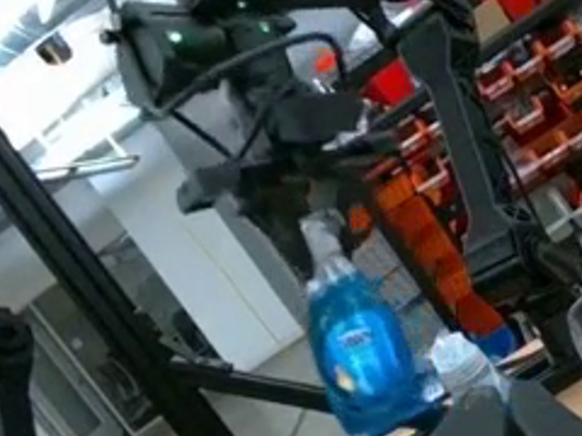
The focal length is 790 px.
* **d_depth(the spot at (527, 73), the spot at (8, 161)):** 1.43 metres
* **deeper object, the spot at (534, 13) vs the spot at (263, 216):** The spot at (534, 13)
* **dist the spot at (534, 13) to the spot at (299, 90):** 1.78 metres
* **Euclidean distance the spot at (527, 73) to the spot at (263, 216):** 1.82 metres
* **further back: the spot at (8, 267) or the spot at (299, 90):** The spot at (8, 267)
* **camera-to-spot at (86, 69) distance:** 4.83 metres
* **range the spot at (8, 161) to the spot at (8, 267):** 4.71 metres
